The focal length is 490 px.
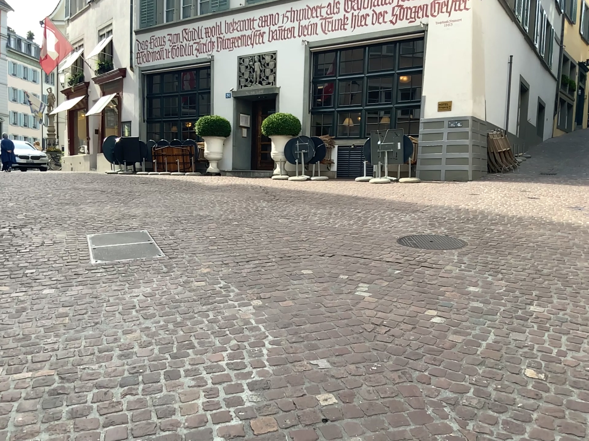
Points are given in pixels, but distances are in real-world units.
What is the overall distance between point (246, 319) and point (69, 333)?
1090mm

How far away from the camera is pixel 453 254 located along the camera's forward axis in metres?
4.81

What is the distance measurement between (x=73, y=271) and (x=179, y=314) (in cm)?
156

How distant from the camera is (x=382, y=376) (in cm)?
252

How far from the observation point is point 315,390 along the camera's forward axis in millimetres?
2389

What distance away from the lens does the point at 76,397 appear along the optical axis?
2297 millimetres

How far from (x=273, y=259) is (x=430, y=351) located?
7.30 feet

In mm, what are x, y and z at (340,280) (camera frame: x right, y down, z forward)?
(423, 496, 4082)

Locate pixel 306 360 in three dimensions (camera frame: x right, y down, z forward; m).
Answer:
(0.09, 0.77, 2.69)

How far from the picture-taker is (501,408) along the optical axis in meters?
2.22

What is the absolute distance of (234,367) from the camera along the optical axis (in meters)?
2.60

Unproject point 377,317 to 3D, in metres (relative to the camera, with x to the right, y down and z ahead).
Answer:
(0.59, 0.65, 3.30)

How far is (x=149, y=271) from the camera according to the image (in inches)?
172

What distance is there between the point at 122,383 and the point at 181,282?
63.7 inches

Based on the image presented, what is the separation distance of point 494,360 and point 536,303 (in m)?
1.04

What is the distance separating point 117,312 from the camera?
3342 millimetres

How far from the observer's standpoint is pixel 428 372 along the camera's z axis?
2562mm
